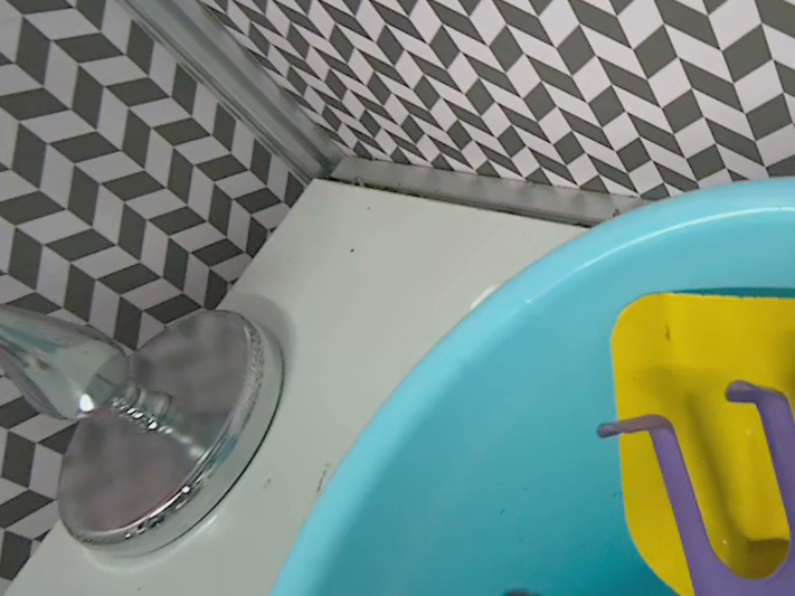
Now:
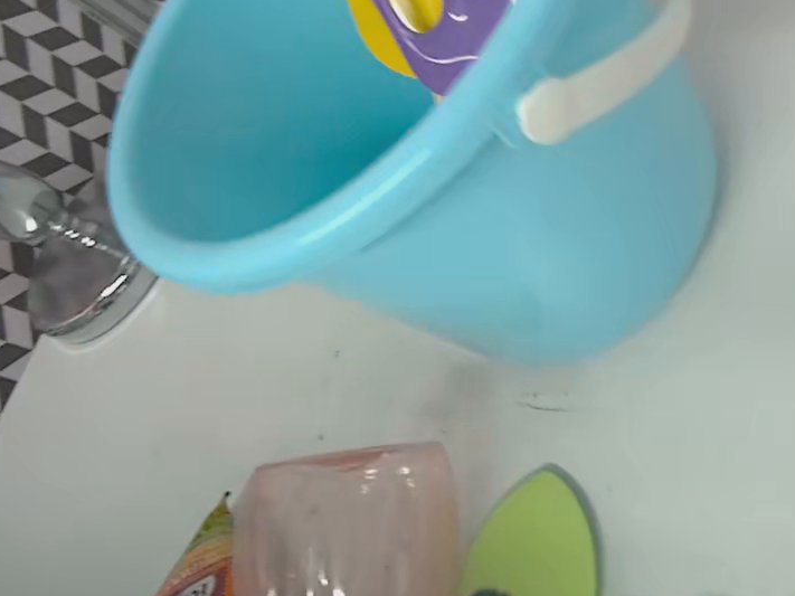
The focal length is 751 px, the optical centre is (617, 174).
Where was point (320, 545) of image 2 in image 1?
out of view
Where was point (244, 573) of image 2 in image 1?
out of view
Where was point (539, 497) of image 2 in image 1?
out of view
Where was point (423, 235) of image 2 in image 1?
out of view
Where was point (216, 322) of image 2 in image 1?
out of view
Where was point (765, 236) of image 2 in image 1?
out of view
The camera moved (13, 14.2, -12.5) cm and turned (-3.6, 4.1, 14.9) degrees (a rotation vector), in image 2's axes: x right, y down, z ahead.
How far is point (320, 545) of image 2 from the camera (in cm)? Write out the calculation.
Same point in image 1: out of view, so can't triangulate
Estimated depth ≈ 28.6 cm
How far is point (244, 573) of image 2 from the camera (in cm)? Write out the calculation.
Same point in image 1: out of view, so can't triangulate
Estimated depth ≈ 28.6 cm
